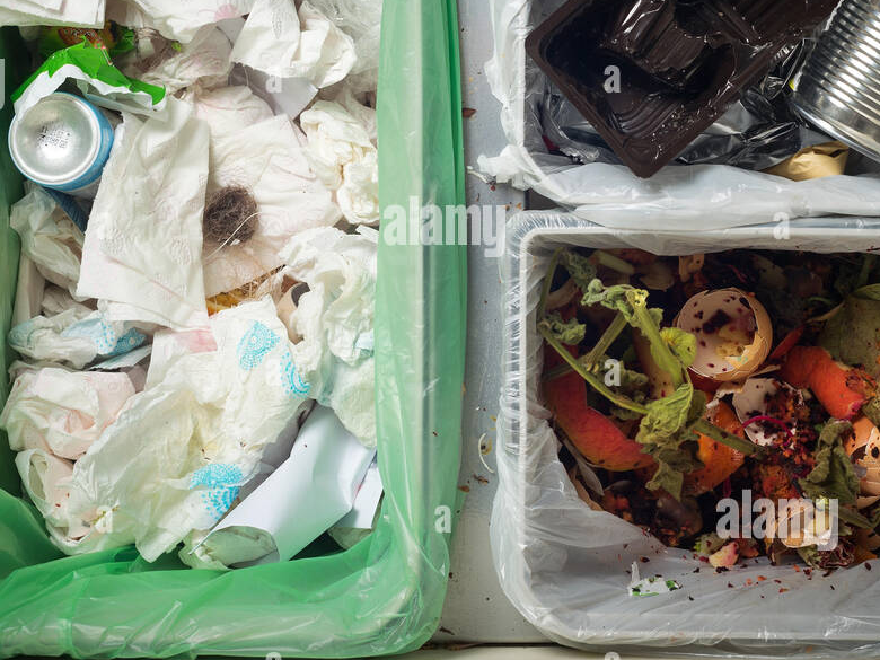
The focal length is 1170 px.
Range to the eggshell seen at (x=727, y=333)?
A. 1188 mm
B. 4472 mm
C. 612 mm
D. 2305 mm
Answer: C
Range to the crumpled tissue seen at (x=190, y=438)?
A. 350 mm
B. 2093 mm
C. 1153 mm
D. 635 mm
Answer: D
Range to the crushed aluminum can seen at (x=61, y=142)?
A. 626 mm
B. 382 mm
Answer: A
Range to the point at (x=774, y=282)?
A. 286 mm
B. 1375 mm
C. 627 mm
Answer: C
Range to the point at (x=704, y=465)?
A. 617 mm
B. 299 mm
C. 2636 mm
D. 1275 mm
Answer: A
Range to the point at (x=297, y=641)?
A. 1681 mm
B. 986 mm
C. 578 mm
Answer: C
